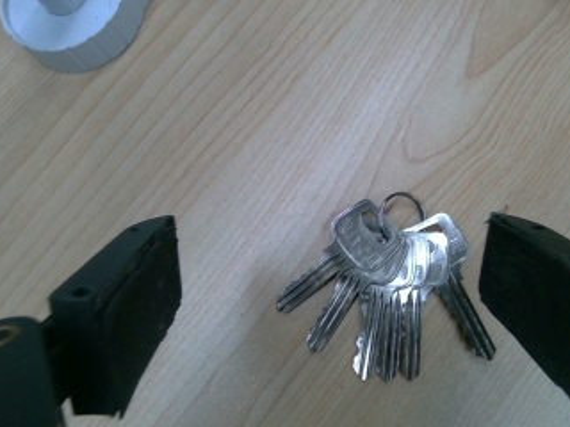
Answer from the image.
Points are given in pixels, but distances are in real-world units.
point-to-point distance the spot at (294, 235)–the spot at (2, 271) = 12.1 centimetres
the spot at (227, 374) depth (from camera) = 14.0 centimetres
3D dist the spot at (524, 319) to the spot at (211, 262) = 10.4 centimetres
measured distance the spot at (45, 84) to the spot at (105, 47) = 3.5 centimetres
range offset the spot at (45, 84) behind the spot at (294, 235) = 2.7 centimetres
camera proximity the spot at (105, 47) vs the spot at (524, 319) = the spot at (524, 319)
the spot at (211, 262) camera depth = 14.9 centimetres
camera depth of the spot at (2, 271) = 15.9 centimetres
